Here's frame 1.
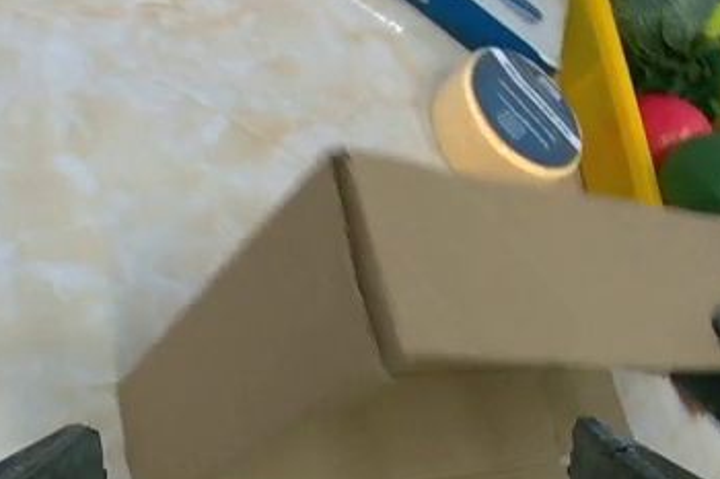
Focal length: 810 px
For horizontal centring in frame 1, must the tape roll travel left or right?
left
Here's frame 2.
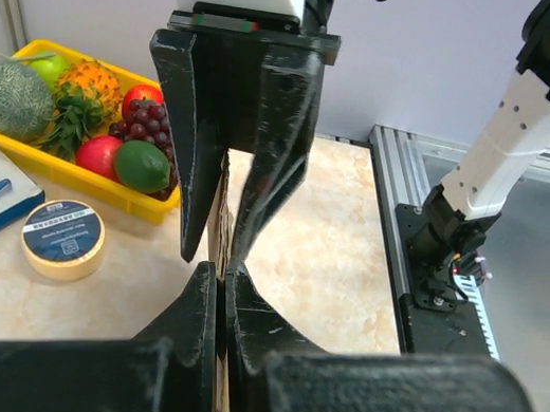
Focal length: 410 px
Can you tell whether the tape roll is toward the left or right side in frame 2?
left
